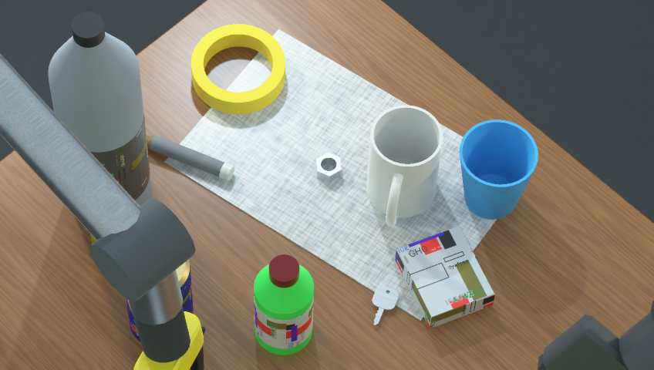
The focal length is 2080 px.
> Give me the depth of the bottle at (103, 102). A rough figure will do.
198 centimetres.
> Kindly provide the distance between the marker at (190, 156) and the bottle at (103, 102). A rough figure will do.
24 centimetres.
> I'm wondering how far the cup at (496, 166) is from the point at (284, 277). A rough figure will do.
32 centimetres.
> Tell me how far into the scene the cup at (496, 166) sits, measured from the camera. A rough figure will do.
221 centimetres.
> Report the depth value at the marker at (190, 156). A rough figure will do.
221 centimetres.
> Estimate how far from the lens the point at (224, 31) is. A rough figure will do.
228 centimetres.
> Check whether the point at (72, 92) lies at a greater depth than the point at (143, 290). (yes/no)
Yes.
